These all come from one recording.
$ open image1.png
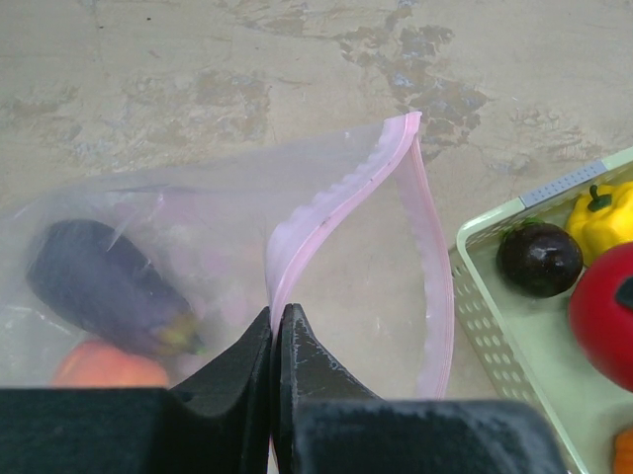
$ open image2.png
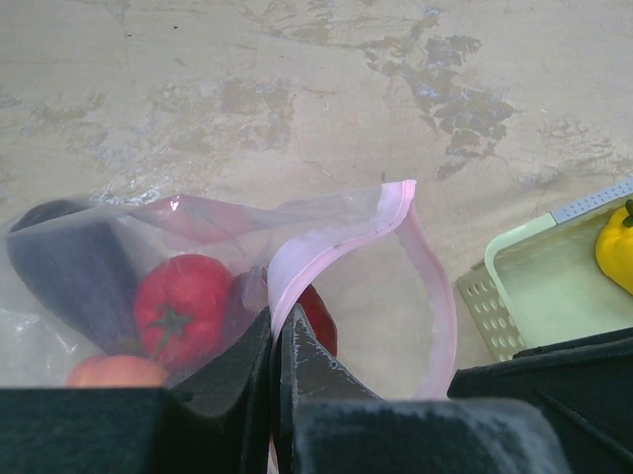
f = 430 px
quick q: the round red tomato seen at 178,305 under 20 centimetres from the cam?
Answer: no
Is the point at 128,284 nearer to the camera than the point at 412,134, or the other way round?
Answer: the point at 128,284
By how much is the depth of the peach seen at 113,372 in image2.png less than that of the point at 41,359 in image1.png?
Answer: 5.3 centimetres
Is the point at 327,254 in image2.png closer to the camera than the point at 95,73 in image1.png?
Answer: yes
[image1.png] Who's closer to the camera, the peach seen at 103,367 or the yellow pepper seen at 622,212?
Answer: the peach
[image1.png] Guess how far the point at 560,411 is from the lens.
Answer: 36.0 centimetres
